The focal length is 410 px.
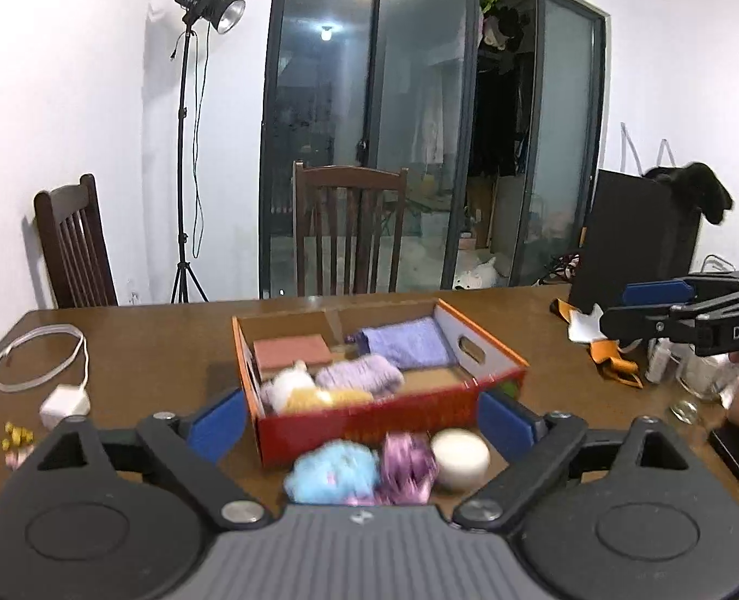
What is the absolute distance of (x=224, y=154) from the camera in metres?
1.782

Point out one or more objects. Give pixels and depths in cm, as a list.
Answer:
- blue puff (332, 471): 32.6 cm
- box (393, 420): 40.9 cm

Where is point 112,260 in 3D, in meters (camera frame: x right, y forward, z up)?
(-0.944, 1.284, 0.141)

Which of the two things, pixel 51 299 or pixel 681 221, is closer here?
pixel 681 221

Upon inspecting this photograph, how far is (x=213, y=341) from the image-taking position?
1.993ft

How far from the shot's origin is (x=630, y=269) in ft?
2.223

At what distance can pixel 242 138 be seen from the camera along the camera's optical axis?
178.5cm

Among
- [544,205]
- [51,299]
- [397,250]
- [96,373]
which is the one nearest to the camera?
[96,373]

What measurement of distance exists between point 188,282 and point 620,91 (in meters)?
3.142

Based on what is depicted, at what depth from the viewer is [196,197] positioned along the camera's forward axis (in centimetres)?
179.9

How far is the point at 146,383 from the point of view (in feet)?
1.576

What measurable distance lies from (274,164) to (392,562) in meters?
2.162

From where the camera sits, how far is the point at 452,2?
190.8 cm

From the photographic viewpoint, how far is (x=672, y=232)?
582 mm

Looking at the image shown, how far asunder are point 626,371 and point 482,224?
3071 millimetres

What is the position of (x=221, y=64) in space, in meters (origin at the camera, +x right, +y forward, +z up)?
(-0.700, 1.606, 1.113)

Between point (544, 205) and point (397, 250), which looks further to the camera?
point (544, 205)

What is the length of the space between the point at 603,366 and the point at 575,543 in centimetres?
66.3
